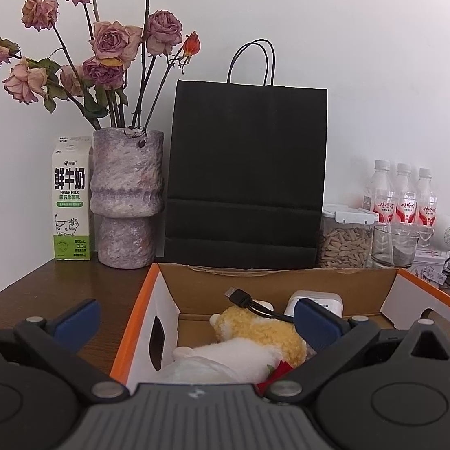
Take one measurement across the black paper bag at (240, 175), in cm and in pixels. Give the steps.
Actual size: about 25.3 cm
Edge pixels: (168, 172), (324, 180)
Size in the image = sqrt((324 - 168)^2 + (180 - 172)^2) = 156 px
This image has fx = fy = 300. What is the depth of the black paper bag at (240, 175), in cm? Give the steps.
Distance from the camera = focal length * actual size / size in the image = 300 * 25.3 / 156 = 48.7 cm
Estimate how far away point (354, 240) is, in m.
0.476
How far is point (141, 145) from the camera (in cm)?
47.1
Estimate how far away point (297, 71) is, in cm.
53.3
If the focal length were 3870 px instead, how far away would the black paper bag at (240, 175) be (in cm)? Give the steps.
Distance from the camera = focal length * actual size / size in the image = 3870 * 25.3 / 156 = 627.6 cm
